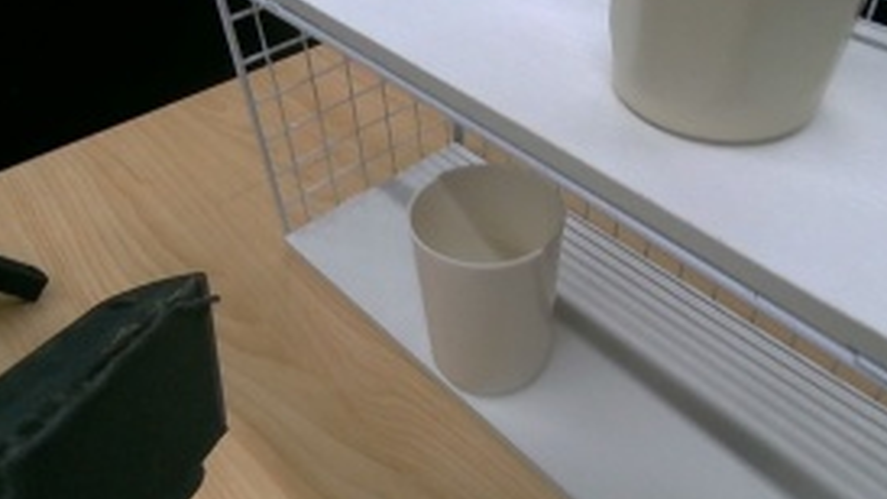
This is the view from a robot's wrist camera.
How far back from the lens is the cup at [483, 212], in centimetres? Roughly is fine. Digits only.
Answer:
36
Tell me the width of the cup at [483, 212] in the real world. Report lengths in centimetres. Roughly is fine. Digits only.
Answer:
6
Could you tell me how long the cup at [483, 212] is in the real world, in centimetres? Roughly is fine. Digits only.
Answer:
12
